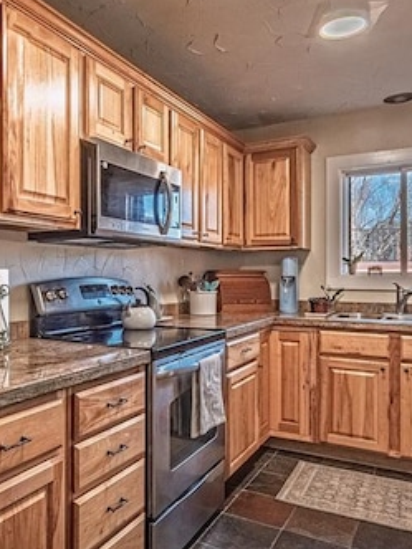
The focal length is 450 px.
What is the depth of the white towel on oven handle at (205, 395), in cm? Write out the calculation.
Endpoints: (208, 355), (208, 432)
Real size ~ 35.3 cm
Apparent size = 432 - 355 = 77 px
Depth = focal length * real size / apparent size = 450 * 35.3 / 77 = 206.3 cm
